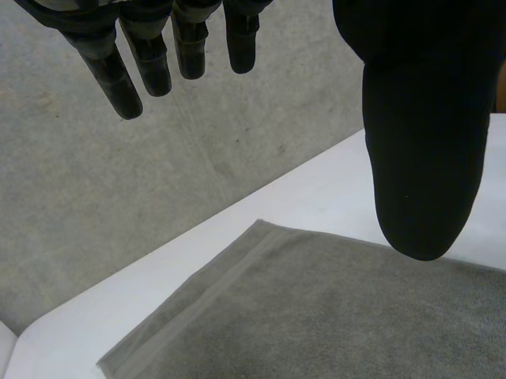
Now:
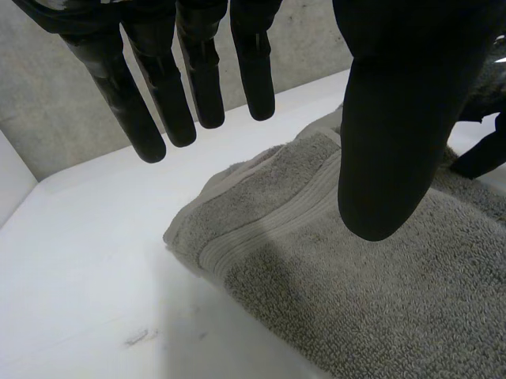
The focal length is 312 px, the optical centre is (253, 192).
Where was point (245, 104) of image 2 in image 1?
[209, 217]
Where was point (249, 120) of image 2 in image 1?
[218, 243]
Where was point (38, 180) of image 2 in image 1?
[17, 334]
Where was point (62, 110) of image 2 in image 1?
[38, 261]
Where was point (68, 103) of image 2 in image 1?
[43, 254]
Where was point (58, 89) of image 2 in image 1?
[33, 244]
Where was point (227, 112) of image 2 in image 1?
[195, 229]
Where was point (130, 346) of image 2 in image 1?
out of view
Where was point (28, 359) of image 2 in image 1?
out of view
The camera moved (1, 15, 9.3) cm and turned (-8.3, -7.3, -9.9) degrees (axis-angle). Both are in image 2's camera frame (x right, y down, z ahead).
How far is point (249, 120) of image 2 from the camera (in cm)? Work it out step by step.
In image 1: (218, 243)
Lens distortion: small
With the camera's turn undone = (218, 243) rotated by (8.3, 7.3, 9.9) degrees = (254, 194)
Disparity in y = 194 - 120 = 74 px
Pixels from centre = 194 - 192 = 2 px
Depth = (focal length * move down - pixels from centre * move ahead) / disparity = (312 * 15 - 2 * 9.3) / 74 = (4680 - 18.6) / 74 = 4661.4 / 74 = 63.0 cm
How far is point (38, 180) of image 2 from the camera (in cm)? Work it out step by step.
In image 1: (17, 334)
Lens distortion: small
With the camera's turn undone = (17, 334) rotated by (8.3, 7.3, 9.9) degrees = (68, 240)
Disparity in y = 240 - 180 = 60 px
Pixels from centre = 240 - 192 = 48 px
Depth = (focal length * move down - pixels from centre * move ahead) / disparity = (312 * 15 - 48 * 9.3) / 60 = (4680 - 446.4) / 60 = 4233.6 / 60 = 70.6 cm
